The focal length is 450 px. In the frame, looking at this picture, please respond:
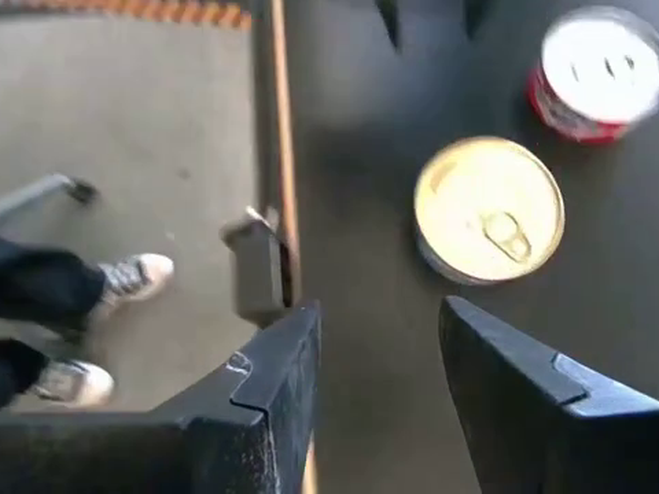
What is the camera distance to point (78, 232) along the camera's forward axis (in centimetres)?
125.3

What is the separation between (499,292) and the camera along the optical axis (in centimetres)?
29.0

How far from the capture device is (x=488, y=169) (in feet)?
0.920

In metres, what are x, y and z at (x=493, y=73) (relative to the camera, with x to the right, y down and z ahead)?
(0.125, -0.132, 0.331)

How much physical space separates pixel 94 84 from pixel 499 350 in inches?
62.29

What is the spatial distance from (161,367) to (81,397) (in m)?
0.184

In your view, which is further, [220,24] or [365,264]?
[220,24]

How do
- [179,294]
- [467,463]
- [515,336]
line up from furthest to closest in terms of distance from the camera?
[179,294], [467,463], [515,336]

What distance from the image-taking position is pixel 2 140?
1345mm

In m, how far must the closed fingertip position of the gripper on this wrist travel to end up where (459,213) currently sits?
0.186

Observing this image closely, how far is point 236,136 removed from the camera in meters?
1.298

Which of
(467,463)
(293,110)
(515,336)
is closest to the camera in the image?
(515,336)

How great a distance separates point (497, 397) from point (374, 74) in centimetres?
30.7

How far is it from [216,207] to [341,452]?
3.442 ft

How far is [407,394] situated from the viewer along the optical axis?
0.280 metres

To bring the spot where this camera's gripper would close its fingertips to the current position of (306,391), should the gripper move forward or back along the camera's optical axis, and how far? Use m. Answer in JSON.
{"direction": "back", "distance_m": 0.024}

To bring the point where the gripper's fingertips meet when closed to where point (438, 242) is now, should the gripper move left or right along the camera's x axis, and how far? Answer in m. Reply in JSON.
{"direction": "right", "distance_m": 0.052}

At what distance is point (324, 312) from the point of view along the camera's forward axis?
29.5cm

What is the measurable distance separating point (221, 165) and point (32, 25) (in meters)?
0.814

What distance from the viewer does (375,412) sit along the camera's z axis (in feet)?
0.914

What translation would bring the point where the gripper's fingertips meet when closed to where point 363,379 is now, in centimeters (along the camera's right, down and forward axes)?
(0.6, 6.6, 17.5)

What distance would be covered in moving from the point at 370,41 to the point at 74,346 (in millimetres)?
1147

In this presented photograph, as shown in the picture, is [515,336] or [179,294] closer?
[515,336]

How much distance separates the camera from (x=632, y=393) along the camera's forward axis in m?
0.060

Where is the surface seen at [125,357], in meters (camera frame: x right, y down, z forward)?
(-0.518, 0.282, 1.154)

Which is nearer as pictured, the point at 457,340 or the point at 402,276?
the point at 457,340

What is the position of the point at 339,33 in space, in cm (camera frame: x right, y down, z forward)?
(0.9, -16.8, 35.0)
